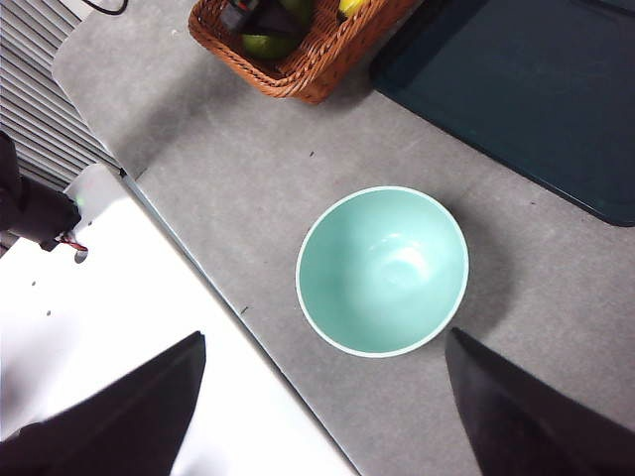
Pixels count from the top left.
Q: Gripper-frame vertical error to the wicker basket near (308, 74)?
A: Up: 6.3 cm.
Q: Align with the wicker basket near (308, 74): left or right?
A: Left.
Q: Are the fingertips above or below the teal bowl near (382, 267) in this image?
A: Below.
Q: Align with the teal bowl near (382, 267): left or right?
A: Right.
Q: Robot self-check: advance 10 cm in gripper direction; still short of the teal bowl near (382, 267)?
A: Yes.
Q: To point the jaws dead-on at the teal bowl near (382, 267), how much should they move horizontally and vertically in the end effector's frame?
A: Right: 4.5 cm; down: 8.1 cm.
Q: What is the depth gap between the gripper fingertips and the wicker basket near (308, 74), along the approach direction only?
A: 29.9 cm.
